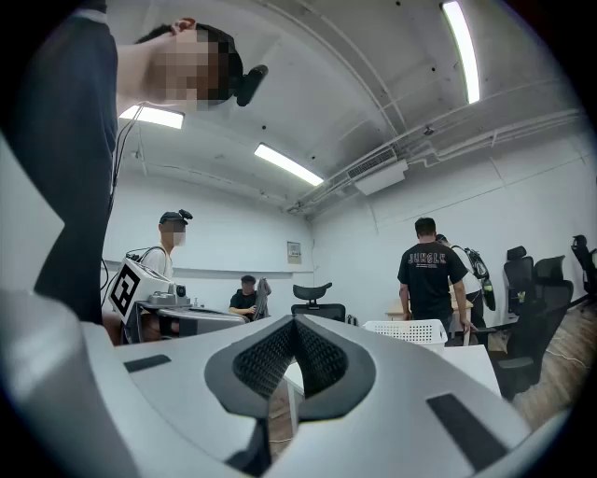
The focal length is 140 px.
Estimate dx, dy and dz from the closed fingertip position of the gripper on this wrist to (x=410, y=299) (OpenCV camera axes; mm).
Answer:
(1006, 422, 877)

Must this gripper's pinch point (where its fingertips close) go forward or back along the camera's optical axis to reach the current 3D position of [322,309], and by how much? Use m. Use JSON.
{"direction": "forward", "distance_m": 1.091}

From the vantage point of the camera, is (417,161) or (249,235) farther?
(249,235)

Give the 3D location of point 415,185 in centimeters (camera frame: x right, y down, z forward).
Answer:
(233.4, -115.2, 215.3)

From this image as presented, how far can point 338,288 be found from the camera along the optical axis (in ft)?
10.770

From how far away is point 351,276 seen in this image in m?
3.065

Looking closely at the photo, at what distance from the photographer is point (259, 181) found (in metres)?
2.817

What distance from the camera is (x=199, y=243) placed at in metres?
2.228

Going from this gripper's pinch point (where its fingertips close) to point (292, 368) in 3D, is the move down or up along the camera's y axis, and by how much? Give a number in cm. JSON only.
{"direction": "down", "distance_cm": 59.1}

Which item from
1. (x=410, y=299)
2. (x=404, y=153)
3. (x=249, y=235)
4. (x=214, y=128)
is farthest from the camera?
(x=249, y=235)

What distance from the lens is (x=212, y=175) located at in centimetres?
216.3

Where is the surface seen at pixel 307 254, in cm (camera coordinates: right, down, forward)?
(32.1, 27.7, 387.7)

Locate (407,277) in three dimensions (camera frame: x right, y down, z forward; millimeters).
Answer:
(958, 286, 1017)

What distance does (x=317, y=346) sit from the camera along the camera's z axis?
0.252ft

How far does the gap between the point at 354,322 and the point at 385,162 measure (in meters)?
3.129

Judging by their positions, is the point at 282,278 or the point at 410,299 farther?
the point at 282,278

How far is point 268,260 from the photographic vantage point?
3058 millimetres

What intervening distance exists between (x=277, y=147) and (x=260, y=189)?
92.6cm

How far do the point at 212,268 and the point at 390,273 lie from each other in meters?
3.320

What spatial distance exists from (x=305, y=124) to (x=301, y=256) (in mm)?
2903

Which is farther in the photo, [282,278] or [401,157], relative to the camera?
[282,278]

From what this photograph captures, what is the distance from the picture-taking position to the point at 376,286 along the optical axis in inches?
102.13

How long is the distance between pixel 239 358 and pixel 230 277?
9.175 feet

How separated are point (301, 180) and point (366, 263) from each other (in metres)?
2.297

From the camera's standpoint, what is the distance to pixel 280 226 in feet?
11.434

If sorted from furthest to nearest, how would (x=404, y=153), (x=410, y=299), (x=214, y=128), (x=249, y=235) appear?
(x=249, y=235) > (x=404, y=153) > (x=214, y=128) > (x=410, y=299)

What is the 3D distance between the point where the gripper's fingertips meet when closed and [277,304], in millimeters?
3198
